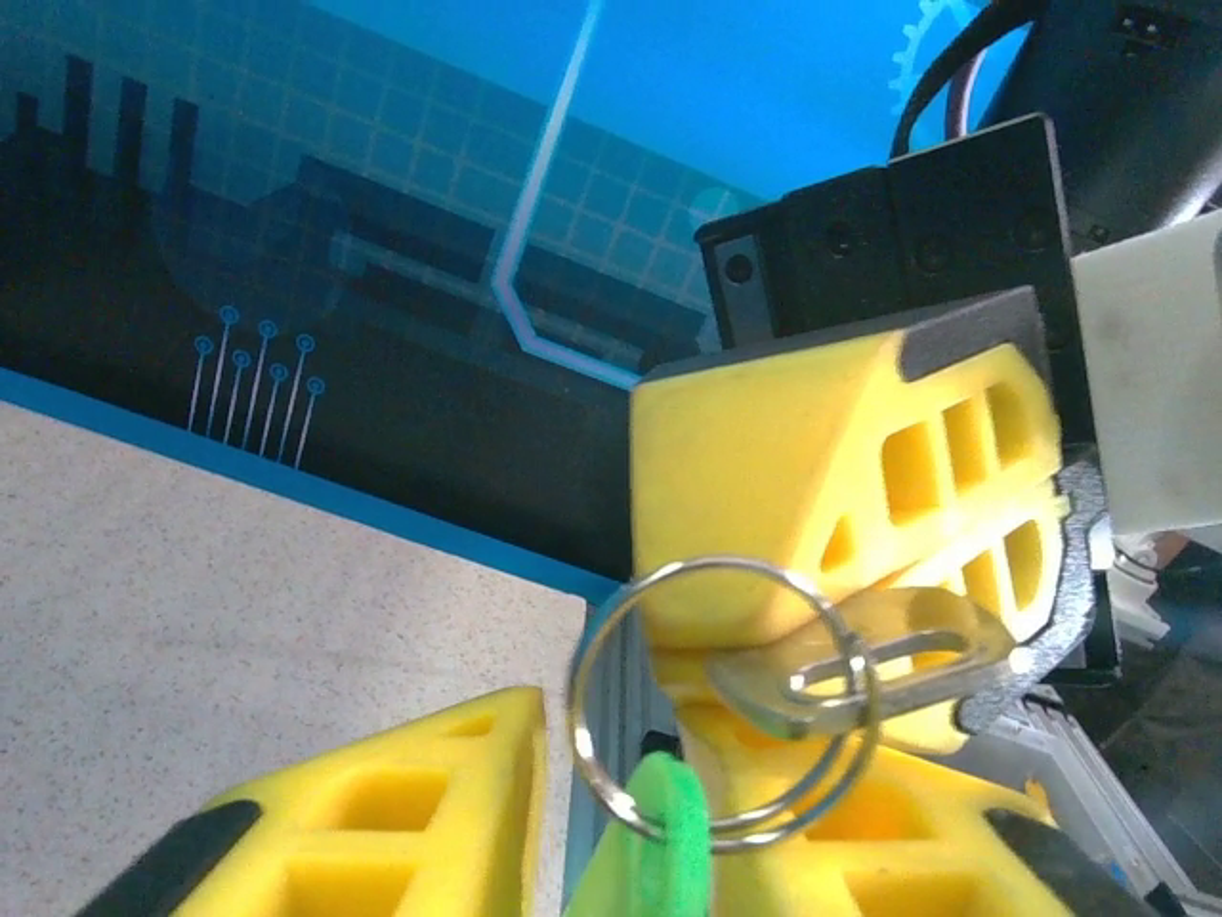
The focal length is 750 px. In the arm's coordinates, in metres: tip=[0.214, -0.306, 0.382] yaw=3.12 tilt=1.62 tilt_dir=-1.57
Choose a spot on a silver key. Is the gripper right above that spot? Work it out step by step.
Silver key: pixel (886, 652)
Spot straight below the gripper: (621, 730)
Gap right in the picture ≈ 0.013 m
Gap up in the picture ≈ -0.017 m (as if seen from straight overhead; perspective puts the point's pixel above the landing spot)
Picture right, in the arm's axes = (cos(yaw), sin(yaw)) = (cos(3.12), sin(3.12)) = (-1.000, 0.022)
Picture up, in the arm's axes = (-sin(yaw), cos(yaw)) = (-0.022, -1.000)
Move = gap right × picture right + gap up × picture up = 0.013 × (-1.000, 0.022) + (-0.017) × (-0.022, -1.000) = (-0.013, 0.017) m
Target = tip + move = (0.214, -0.306) + (-0.013, 0.017) = (0.201, -0.289) m
Length of the move = √((-0.013)² + 0.017²) = 0.021 m
Lined up (within 0.02 m)? 0.021 ≥ 0.02, so no
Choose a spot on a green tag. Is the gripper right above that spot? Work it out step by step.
Green tag: pixel (663, 841)
Spot straight below the gripper: (621, 730)
Gap right in the picture ≈ -0.002 m
Gap up in the picture ≈ -0.027 m
Picture right, in the arm's axes = (cos(yaw), sin(yaw)) = (cos(3.12), sin(3.12)) = (-1.000, 0.022)
Picture up, in the arm's axes = (-sin(yaw), cos(yaw)) = (-0.022, -1.000)
Move = gap right × picture right + gap up × picture up = -0.002 × (-1.000, 0.022) + (-0.027) × (-0.022, -1.000) = (0.003, 0.027) m
Target = tip + move = (0.214, -0.306) + (0.003, 0.027) = (0.217, -0.279) m
Length of the move = √(0.003² + 0.027²) = 0.027 m
Lined up (within 0.02 m)? 0.027 ≥ 0.02, so no
